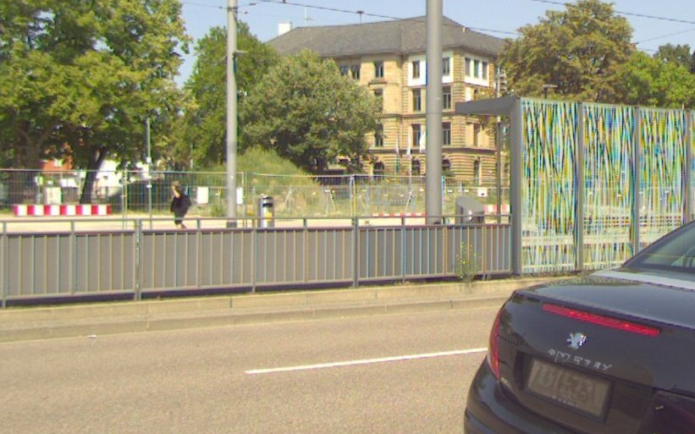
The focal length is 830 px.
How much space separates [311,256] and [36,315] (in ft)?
11.1

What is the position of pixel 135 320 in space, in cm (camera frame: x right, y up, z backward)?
(-236, -111, -974)

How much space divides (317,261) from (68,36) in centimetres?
5972

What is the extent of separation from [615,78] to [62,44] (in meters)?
45.0

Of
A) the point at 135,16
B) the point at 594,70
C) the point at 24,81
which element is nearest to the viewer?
the point at 24,81

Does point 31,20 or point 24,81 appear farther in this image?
point 31,20

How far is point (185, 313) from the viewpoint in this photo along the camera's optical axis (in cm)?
1000

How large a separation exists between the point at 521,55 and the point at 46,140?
41892mm

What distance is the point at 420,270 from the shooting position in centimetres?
1194

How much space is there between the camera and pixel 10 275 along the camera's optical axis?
9.84 m

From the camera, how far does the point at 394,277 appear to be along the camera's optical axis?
11.7m

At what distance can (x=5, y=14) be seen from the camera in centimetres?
6090

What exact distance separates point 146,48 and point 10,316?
58855 mm

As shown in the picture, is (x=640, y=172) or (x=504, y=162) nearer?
(x=504, y=162)

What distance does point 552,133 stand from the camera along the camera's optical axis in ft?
42.0

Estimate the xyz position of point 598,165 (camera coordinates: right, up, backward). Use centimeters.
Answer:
(410, 81, -1320)

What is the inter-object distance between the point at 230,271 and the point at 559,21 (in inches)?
2643

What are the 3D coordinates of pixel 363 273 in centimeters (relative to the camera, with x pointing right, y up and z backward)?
(24, -75, -1154)

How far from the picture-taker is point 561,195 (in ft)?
42.2

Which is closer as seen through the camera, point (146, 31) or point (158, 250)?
point (158, 250)

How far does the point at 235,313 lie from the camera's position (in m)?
10.2

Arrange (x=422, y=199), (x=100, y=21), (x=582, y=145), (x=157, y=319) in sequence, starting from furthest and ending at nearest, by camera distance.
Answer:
(x=100, y=21)
(x=582, y=145)
(x=422, y=199)
(x=157, y=319)

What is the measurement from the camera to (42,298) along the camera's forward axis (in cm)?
1000
